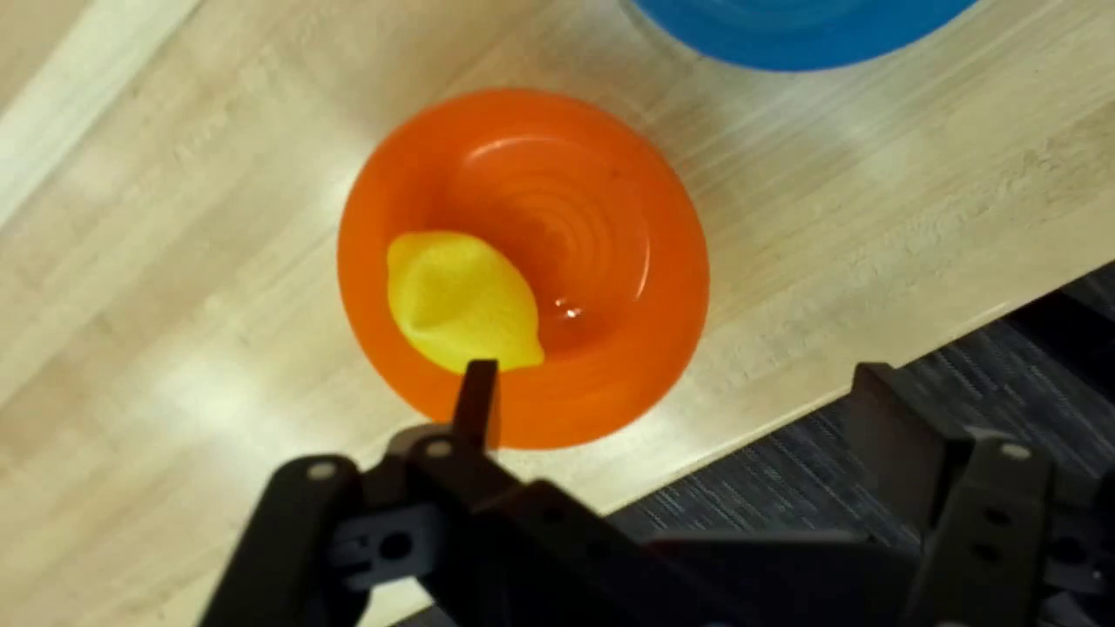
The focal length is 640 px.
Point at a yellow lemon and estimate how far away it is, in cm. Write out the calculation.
Location: (456, 301)
Edges: (389, 308), (533, 294)
Size in the image = sqrt((533 - 389)^2 + (308 - 294)^2) = 145 px
Actual size ≈ 4.8 cm
Distance = focal length * actual size / size in the image = 640 * 4.8 / 145 = 21.2 cm
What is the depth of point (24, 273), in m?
0.292
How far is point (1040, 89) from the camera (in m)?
0.205
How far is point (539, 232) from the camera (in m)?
0.240
